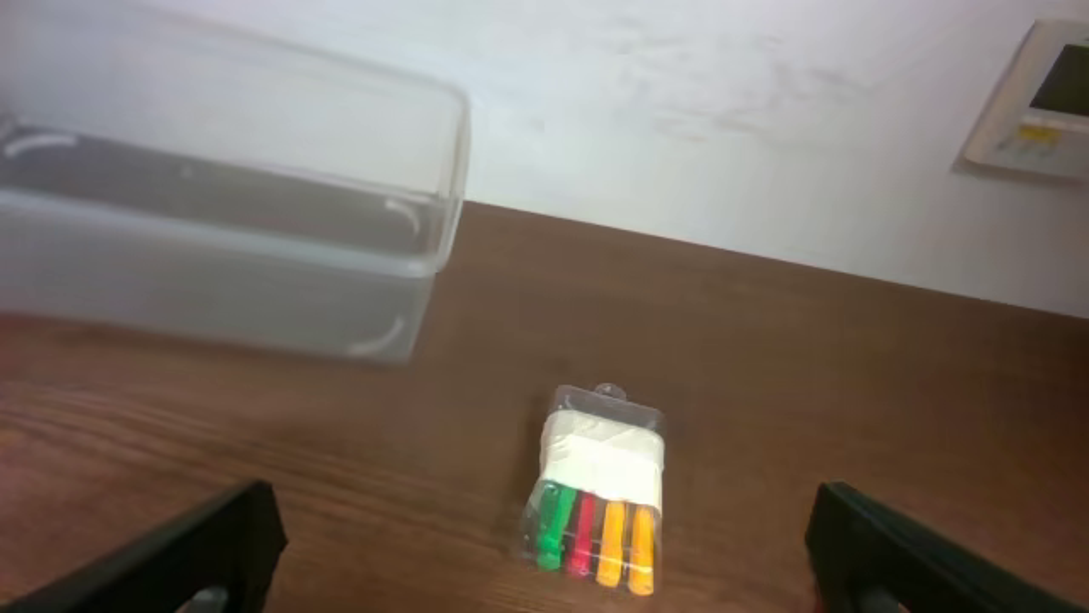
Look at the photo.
distance from camera to the container @ x=591, y=518: 10.4 in
width across the container @ x=591, y=518: 2.4 in
